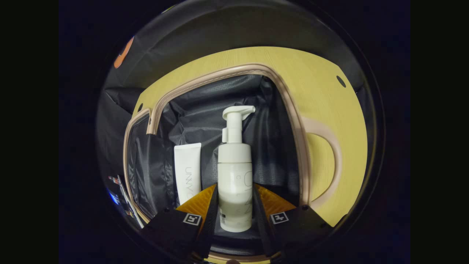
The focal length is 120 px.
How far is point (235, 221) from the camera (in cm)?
11.2
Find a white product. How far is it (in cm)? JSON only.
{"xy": [235, 165], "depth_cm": 12.2}
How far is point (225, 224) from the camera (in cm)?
11.4
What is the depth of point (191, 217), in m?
0.068
